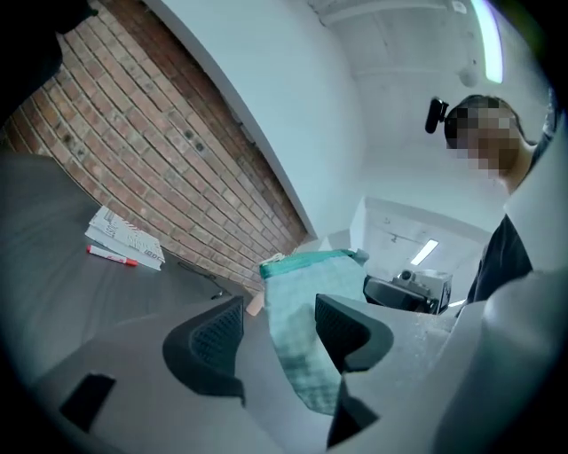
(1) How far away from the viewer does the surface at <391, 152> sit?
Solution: approx. 1.405 m
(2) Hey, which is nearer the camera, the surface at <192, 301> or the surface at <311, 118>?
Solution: the surface at <192, 301>
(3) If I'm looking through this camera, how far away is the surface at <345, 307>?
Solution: approx. 0.063 m
